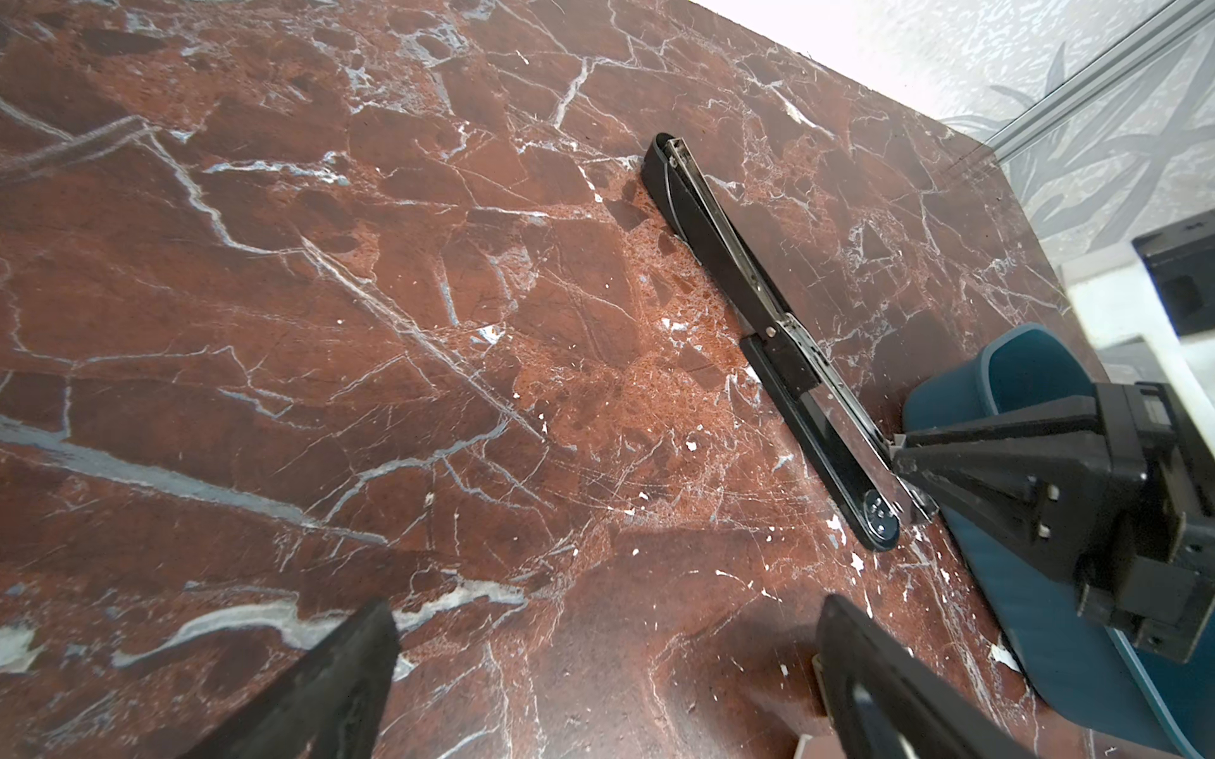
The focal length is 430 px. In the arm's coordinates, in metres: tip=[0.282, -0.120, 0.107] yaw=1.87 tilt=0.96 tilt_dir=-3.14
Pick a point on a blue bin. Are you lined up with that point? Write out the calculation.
Blue bin: pixel (1052, 641)
Where the gripper would land if lowered straight down: (507, 608)
Offset right in the image ≈ 0.330 m
Offset up in the image ≈ -0.021 m
Image right, in the arm's axes = (cos(yaw), sin(yaw)) = (cos(1.87), sin(1.87)) = (-0.295, 0.956)
Image up, in the arm's axes = (-sin(yaw), cos(yaw)) = (-0.956, -0.295)
Move = offset right * image right + offset up * image up = 0.330 * (-0.295, 0.956) + (-0.021) * (-0.956, -0.295) = (-0.077, 0.322) m
New position = tip + move = (0.282, -0.120) + (-0.077, 0.322) = (0.205, 0.202) m
Distance to move = sqrt((-0.077)^2 + 0.322^2) = 0.331 m
Lined up (within 0.02 m)? 0.331 >= 0.02, so no
